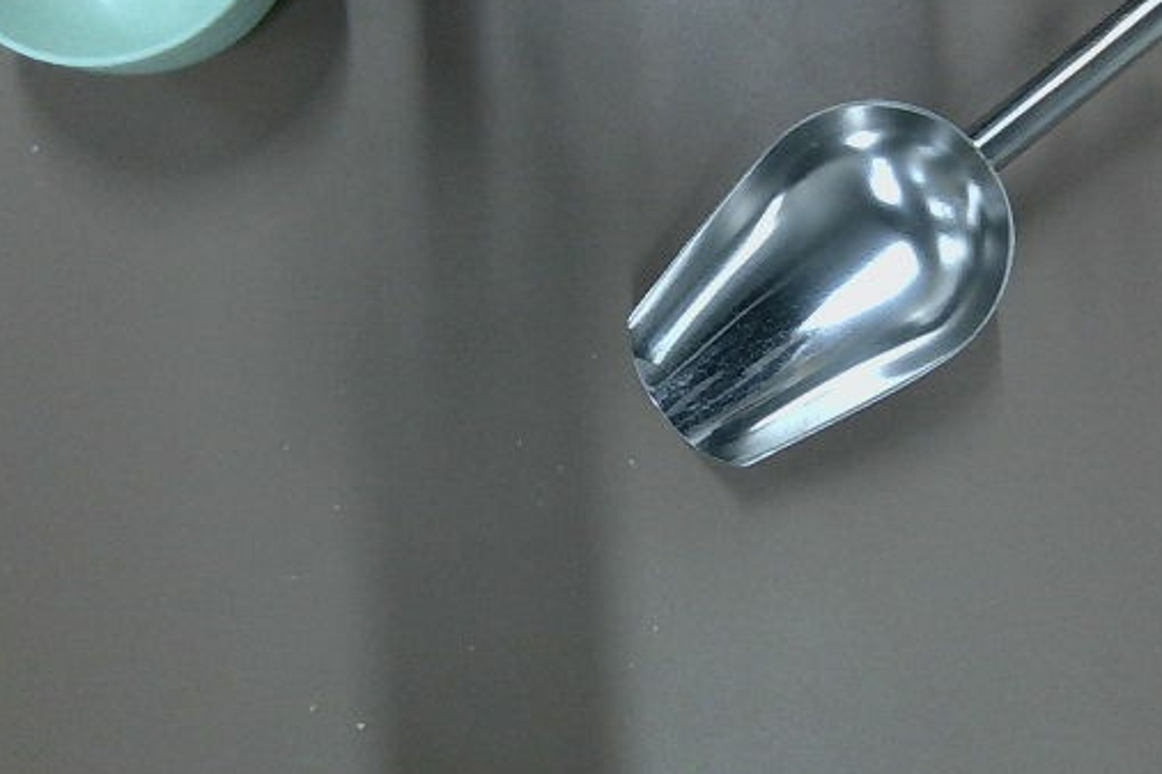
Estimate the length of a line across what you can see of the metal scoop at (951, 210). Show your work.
True size ≈ 8.1 cm
Edges: (845, 104), (1009, 268)
Size in the image = √((1009 - 845)² + (268 - 104)²) = 232 px
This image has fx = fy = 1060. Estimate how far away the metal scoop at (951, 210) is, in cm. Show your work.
Depth = focal length · true size / size in the image = 1060 · 8.1 / 232 = 37.0 cm
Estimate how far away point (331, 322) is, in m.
0.414
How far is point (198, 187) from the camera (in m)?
0.420
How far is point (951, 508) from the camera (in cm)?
40.1
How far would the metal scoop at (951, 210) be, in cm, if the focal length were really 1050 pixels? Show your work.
Depth = focal length · true size / size in the image = 1050 · 8.1 / 232 = 36.7 cm
